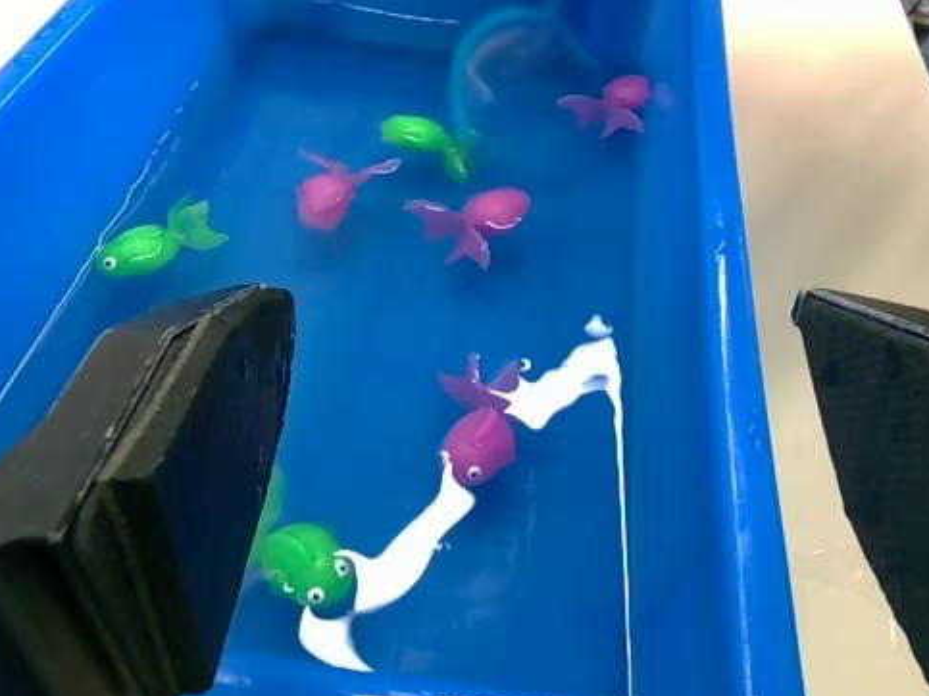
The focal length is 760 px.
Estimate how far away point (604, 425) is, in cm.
20.3
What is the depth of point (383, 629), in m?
0.170
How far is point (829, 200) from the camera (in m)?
0.298
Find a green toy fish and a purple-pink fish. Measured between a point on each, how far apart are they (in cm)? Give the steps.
Green toy fish: at (145, 247), depth: about 21.2 cm
Purple-pink fish: at (627, 93), depth: about 27.5 cm
Offset in the image plane: about 16.1 cm
Depth offset = 27.5 - 21.2 = 6.3 cm
Distance = sqrt(offset in the image plane^2 + depth offset^2) = sqrt(16.1^2 + 6.3^2) = 17.3 cm
